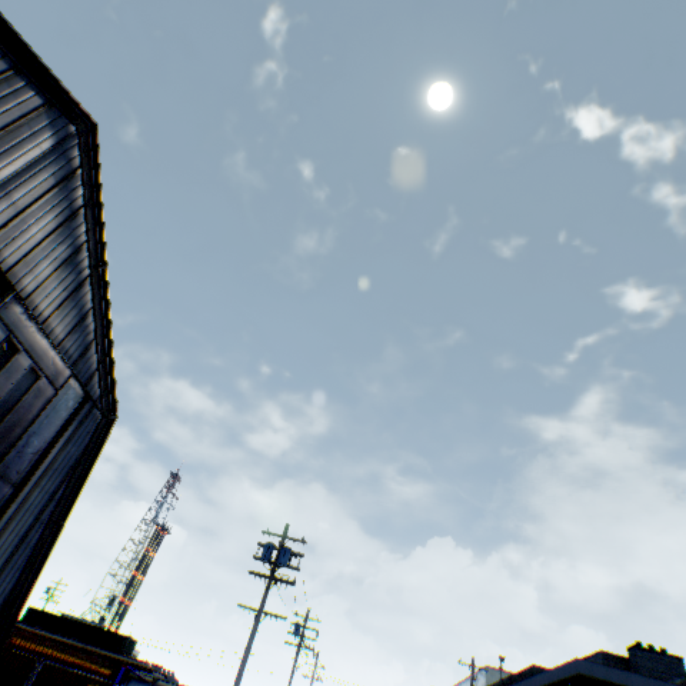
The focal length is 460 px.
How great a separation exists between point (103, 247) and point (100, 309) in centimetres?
278

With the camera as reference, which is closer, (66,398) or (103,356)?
(66,398)

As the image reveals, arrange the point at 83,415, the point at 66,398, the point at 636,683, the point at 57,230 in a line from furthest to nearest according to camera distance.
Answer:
the point at 83,415 → the point at 66,398 → the point at 57,230 → the point at 636,683

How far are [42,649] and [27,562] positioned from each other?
767cm

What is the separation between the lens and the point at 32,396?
17222 millimetres

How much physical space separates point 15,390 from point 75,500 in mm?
6496

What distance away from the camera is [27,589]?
18856 mm

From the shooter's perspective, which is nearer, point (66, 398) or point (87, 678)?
point (66, 398)

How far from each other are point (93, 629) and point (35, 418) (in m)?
44.7

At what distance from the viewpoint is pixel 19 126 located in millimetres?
14795

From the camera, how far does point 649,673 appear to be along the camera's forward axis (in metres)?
20.8

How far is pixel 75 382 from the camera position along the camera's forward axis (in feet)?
64.0

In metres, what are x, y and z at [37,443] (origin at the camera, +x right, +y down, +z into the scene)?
(-12.03, 3.93, 18.15)

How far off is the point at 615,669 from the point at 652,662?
10747 millimetres

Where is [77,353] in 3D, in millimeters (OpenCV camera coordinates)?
(-11218, 407, 19371)

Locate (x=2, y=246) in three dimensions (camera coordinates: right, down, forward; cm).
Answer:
(-1125, -322, 1504)

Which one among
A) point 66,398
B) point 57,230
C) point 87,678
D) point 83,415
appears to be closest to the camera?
point 57,230

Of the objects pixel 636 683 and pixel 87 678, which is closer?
pixel 636 683

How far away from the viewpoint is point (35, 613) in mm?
50398

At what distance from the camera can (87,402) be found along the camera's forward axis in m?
20.3

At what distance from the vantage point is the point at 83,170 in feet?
57.8

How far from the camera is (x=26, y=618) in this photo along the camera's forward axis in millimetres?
50125

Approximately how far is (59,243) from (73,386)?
6.05 metres
